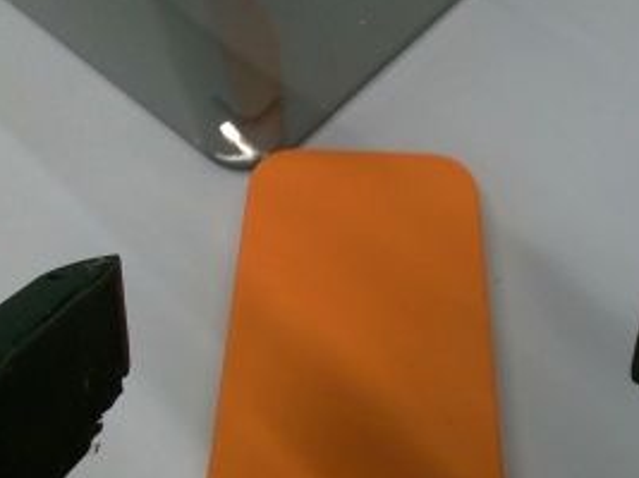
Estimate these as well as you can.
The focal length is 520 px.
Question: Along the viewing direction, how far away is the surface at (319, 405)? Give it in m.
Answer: 0.138 m

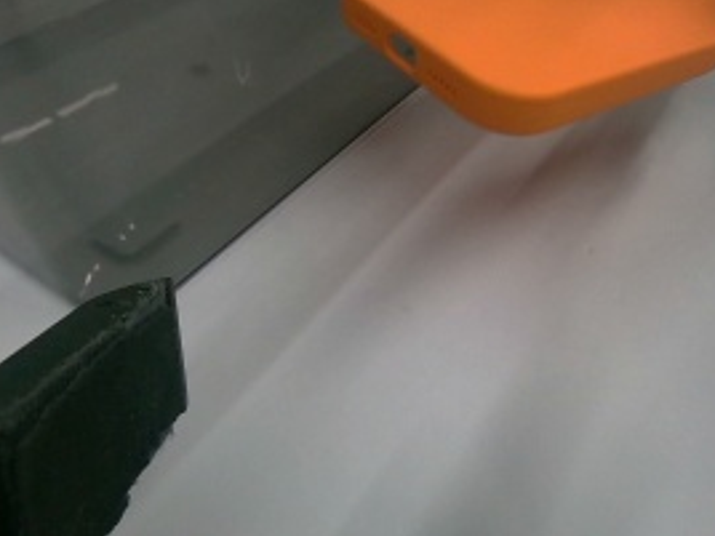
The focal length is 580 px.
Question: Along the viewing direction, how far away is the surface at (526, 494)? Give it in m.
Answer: 0.150 m

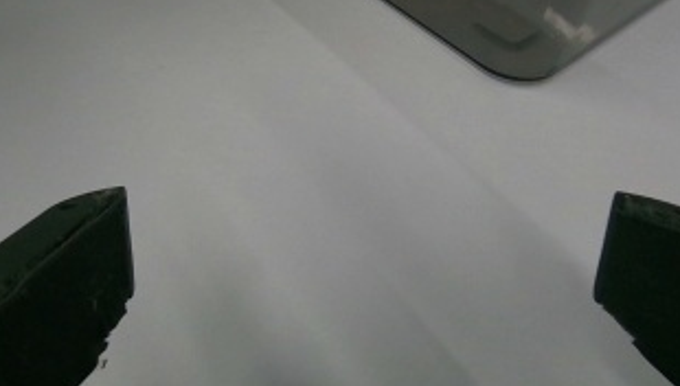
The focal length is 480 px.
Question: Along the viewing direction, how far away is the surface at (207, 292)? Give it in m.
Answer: 0.140 m

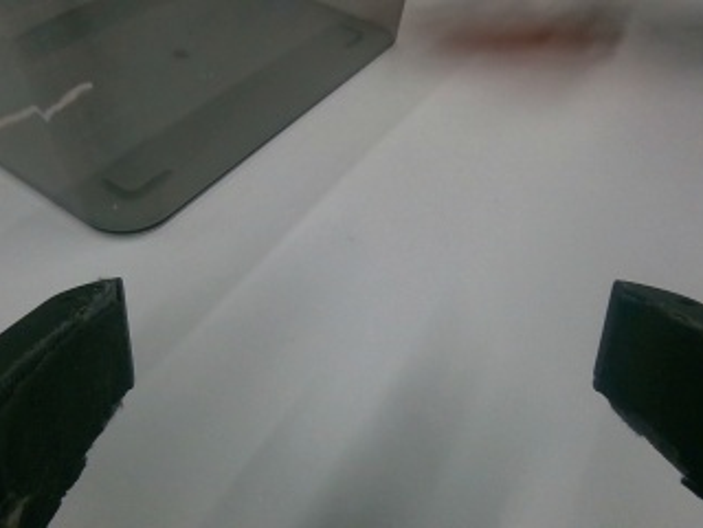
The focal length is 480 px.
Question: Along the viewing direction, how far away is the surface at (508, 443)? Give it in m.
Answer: 0.153 m

